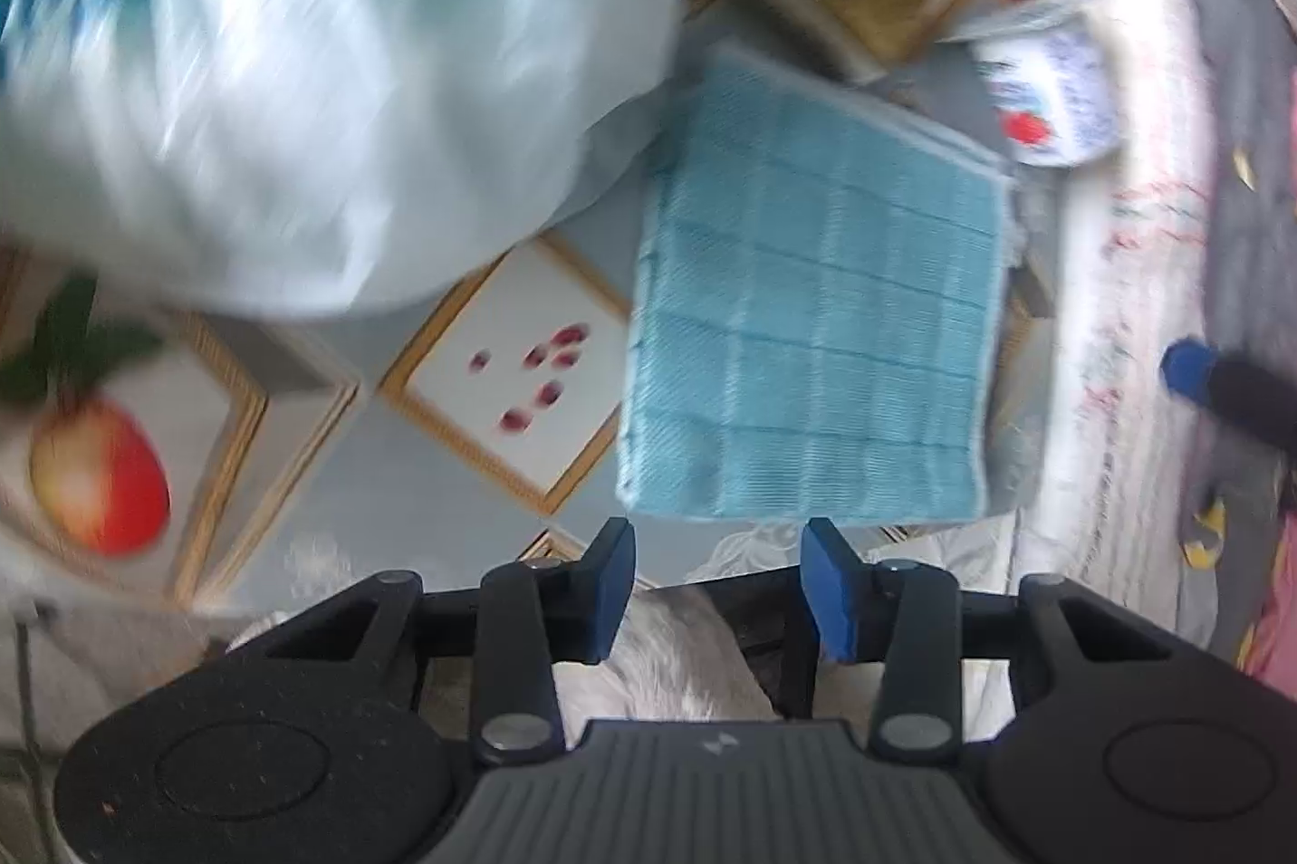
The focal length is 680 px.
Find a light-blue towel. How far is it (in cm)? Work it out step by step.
Position in the image: (819, 280)
Edges: (797, 518), (838, 88)
Apparent size = sqrt((838 - 797)^2 + (518 - 88)^2) = 432 px
True size ≈ 14.1 cm
Distance from the camera = focal length * true size / apparent size = 680 * 14.1 / 432 = 22.2 cm
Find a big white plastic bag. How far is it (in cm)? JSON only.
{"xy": [315, 26], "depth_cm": 7.9}
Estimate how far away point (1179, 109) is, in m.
0.24
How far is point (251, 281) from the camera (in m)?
0.12
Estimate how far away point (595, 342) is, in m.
0.20
